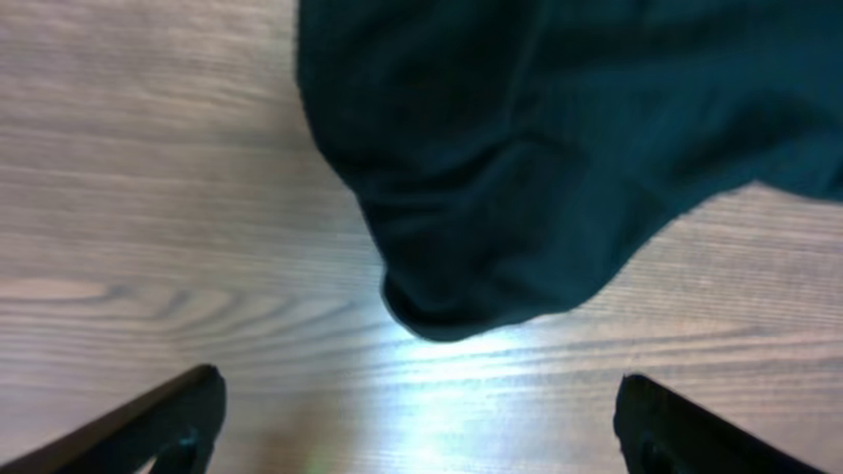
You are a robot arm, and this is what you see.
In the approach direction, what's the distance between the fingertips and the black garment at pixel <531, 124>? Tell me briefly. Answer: The black garment at pixel <531, 124> is 12.2 cm ahead.
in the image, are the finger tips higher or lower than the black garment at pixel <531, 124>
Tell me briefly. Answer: The finger tips are lower in the image.
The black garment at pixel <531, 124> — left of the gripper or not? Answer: Nope.
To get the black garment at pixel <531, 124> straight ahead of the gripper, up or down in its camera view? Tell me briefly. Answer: Up, in the image.
